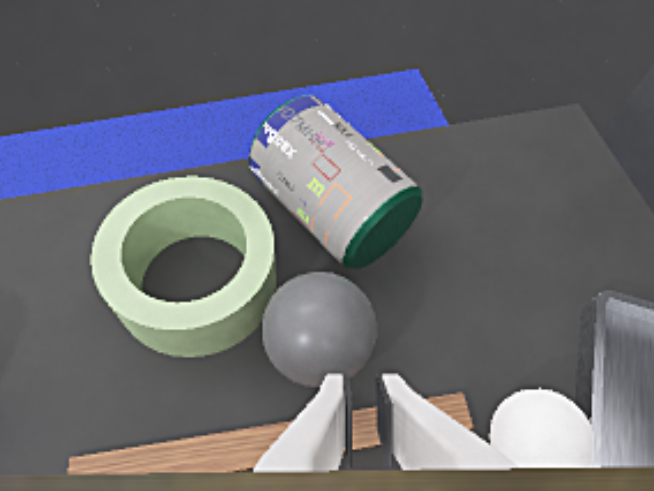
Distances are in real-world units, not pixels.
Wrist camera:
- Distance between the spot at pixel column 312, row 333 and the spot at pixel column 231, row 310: 5.4 cm
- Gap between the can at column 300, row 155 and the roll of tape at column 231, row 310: 2.1 cm
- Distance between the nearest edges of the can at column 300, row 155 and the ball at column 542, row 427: 12.7 cm
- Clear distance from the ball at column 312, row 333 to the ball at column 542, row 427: 8.2 cm
